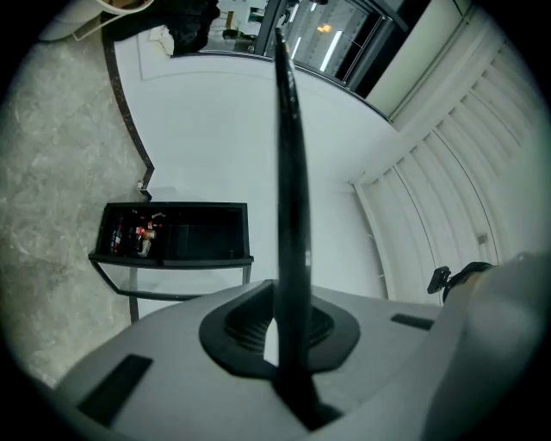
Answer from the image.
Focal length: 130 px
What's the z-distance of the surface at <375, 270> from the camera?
4.7 ft
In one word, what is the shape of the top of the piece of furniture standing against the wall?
Rectangular
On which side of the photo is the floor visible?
The floor is visible on the left side of the photo.
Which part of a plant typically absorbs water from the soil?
The roots
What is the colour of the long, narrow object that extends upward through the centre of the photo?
Black
